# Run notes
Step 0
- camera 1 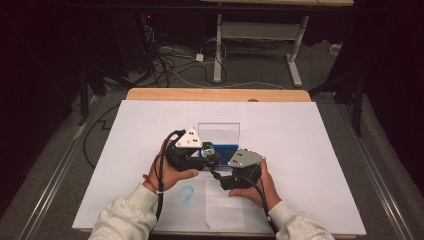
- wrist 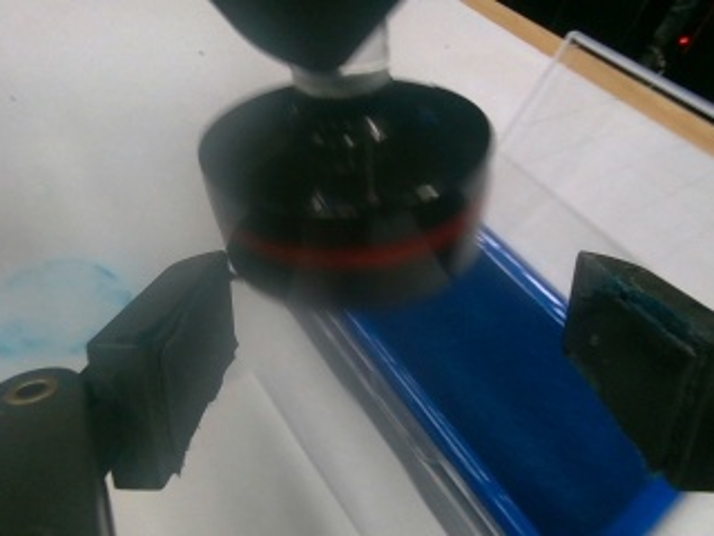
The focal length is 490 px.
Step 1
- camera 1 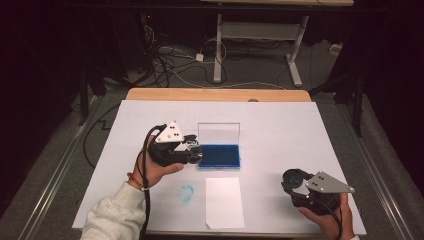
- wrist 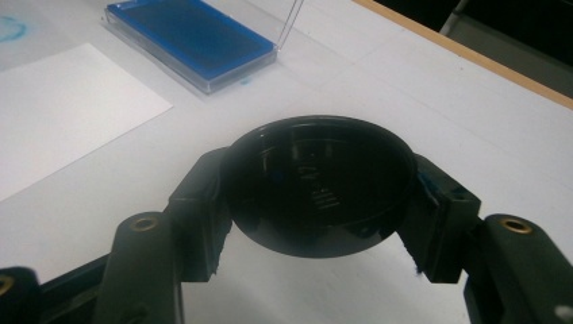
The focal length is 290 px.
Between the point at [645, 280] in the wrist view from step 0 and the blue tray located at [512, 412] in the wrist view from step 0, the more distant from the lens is the blue tray located at [512, 412] in the wrist view from step 0.
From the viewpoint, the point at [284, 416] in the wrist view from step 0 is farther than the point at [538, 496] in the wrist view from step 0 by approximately 2.1 centimetres.
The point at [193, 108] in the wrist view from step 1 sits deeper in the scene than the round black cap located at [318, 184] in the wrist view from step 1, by 13.5 centimetres.
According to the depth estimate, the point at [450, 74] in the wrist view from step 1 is 33.6 centimetres from the camera.
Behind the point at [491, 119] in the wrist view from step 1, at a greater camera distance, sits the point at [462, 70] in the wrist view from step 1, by 5.6 centimetres.
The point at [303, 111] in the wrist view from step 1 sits 24.3 centimetres from the camera.
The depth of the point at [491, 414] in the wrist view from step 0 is 15.4 centimetres.
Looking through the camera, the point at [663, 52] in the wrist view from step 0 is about 158.9 centimetres away.
